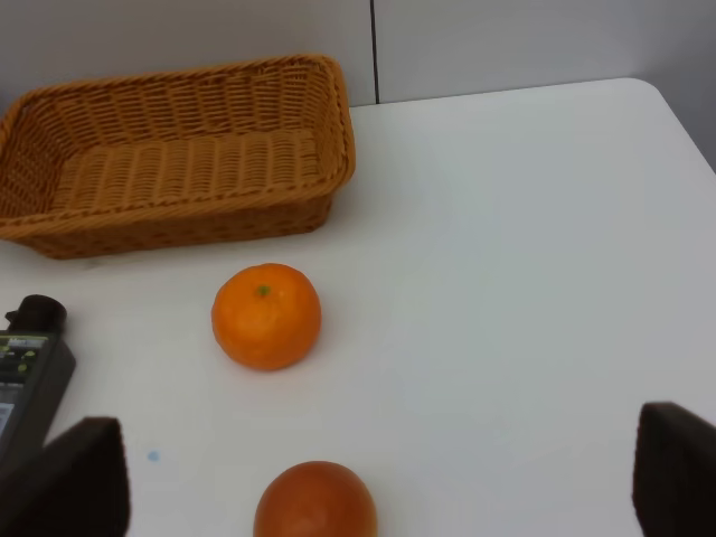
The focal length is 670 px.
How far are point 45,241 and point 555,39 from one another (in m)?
0.459

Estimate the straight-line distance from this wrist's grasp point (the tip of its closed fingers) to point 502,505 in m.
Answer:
0.293

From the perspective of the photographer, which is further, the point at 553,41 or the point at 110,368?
the point at 553,41

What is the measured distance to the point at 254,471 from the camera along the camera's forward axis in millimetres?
409

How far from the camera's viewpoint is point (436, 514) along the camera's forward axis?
383 mm

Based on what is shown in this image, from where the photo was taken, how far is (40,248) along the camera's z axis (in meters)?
0.516

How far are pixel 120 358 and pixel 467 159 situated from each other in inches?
12.79

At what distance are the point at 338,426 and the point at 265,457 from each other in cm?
4.8

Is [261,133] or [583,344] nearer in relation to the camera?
[583,344]

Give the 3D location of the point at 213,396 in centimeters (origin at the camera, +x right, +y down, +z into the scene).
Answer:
(-9.4, 8.2, 44.7)

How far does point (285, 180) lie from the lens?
22.59 inches

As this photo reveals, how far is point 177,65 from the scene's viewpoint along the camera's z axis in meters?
0.603

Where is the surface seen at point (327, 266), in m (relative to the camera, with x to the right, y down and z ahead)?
(-0.022, -0.005, 0.514)

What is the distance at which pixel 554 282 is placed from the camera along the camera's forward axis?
19.14 inches

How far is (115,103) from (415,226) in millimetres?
284

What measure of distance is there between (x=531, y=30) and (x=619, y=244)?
21.7cm

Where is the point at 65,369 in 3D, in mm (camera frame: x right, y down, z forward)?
(-193, 64, 452)

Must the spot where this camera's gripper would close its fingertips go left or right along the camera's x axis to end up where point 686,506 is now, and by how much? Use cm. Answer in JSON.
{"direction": "right", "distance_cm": 4.5}

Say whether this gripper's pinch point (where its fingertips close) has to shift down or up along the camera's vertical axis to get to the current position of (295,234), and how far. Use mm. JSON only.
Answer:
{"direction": "up", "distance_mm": 62}

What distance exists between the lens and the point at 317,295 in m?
0.461

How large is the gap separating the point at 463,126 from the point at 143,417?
37.1 cm

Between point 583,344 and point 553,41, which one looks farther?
point 553,41

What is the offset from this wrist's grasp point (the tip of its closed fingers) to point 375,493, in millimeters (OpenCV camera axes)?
(7, 98, 274)

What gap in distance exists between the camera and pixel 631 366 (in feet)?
1.430

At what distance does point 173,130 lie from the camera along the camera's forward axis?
24.26 inches
